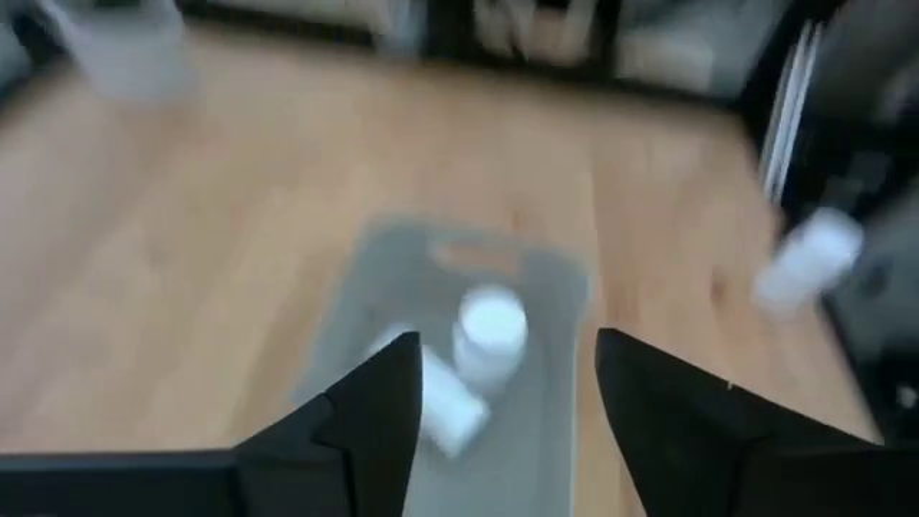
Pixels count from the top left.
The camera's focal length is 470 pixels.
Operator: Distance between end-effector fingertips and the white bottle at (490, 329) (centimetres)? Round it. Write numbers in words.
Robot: Fourteen centimetres.
